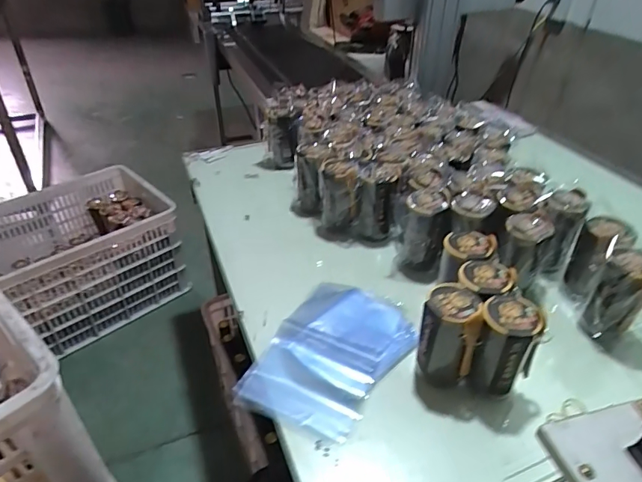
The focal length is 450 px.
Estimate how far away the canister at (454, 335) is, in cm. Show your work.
Edges: (458, 283), (440, 387)
Actual size ≈ 13.9 cm
Size in the image = √((458 - 440)² + (387 - 283)²) = 106 px
Distance = focal length × actual size / size in the image = 450 × 13.9 / 106 = 59.0 cm
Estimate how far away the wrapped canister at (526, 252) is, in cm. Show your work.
Edges: (546, 218), (519, 289)
Actual size ≈ 12.2 cm
Size in the image = √((546 - 519)² + (289 - 218)²) = 76 px
Distance = focal length × actual size / size in the image = 450 × 12.2 / 76 = 72.2 cm
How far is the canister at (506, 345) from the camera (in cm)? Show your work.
Edges: (519, 295), (496, 396)
Actual size ≈ 13.3 cm
Size in the image = √((519 - 496)² + (396 - 295)²) = 104 px
Distance = focal length × actual size / size in the image = 450 × 13.3 / 104 = 57.5 cm
